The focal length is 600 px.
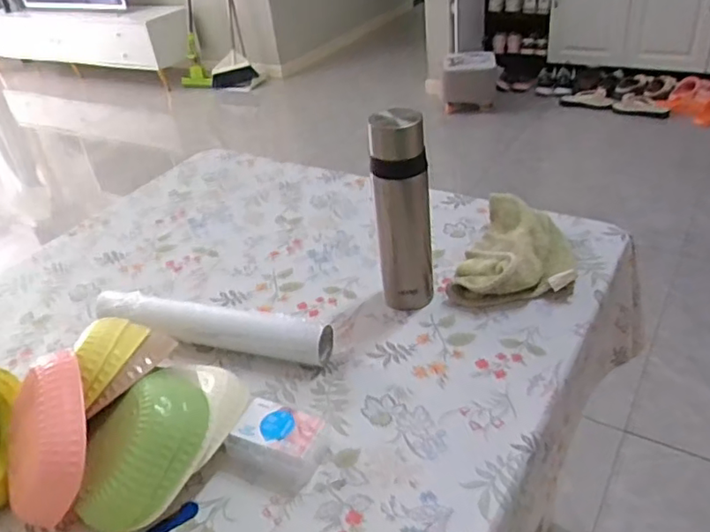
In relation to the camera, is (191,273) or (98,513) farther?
(191,273)

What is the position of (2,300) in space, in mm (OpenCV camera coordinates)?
(-503, 50, 856)

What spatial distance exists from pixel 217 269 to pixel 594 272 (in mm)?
515

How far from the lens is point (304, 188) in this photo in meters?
1.050

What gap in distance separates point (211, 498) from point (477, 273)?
1.368 feet

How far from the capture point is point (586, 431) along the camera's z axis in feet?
4.552

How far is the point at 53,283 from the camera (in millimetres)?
890

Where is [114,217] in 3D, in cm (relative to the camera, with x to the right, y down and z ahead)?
(-41.3, -8.4, 102.8)

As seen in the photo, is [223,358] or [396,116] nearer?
[396,116]

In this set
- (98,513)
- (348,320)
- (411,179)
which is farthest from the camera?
(348,320)

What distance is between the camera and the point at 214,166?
1.151 metres

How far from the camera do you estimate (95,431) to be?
0.535 meters

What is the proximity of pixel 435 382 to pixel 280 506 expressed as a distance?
0.206 m

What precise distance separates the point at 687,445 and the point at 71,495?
1.325 m

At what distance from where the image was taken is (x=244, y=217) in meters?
0.986

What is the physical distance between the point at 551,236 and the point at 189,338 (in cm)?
49.2

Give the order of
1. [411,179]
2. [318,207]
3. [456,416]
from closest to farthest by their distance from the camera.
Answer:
[456,416] < [411,179] < [318,207]

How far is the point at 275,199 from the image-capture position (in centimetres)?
102.8

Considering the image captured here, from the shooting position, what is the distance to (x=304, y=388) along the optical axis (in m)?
0.656

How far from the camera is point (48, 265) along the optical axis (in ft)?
3.022

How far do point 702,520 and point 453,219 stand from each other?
86.0cm

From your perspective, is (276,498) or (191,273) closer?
(276,498)

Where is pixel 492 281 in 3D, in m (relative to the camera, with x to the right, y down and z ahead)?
(0.166, 0.019, 0.723)
